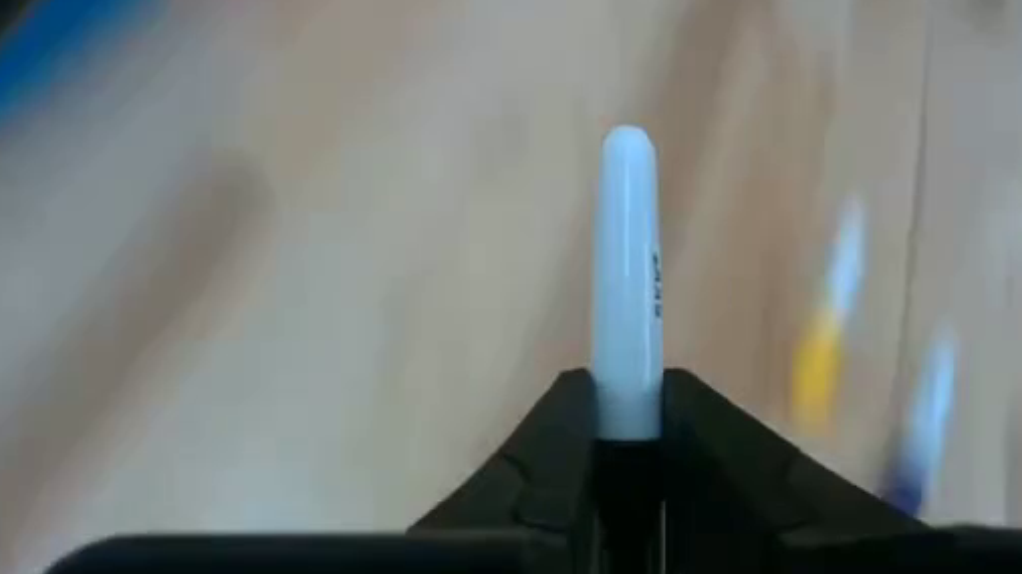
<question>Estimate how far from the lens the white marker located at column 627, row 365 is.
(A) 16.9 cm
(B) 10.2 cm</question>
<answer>B</answer>
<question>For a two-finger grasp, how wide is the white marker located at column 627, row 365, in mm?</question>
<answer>11 mm</answer>
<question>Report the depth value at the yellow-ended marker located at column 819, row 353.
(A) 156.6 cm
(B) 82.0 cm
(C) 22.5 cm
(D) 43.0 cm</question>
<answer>C</answer>
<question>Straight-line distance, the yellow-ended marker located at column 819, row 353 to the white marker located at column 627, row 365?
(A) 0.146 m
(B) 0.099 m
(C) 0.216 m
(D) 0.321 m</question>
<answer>A</answer>
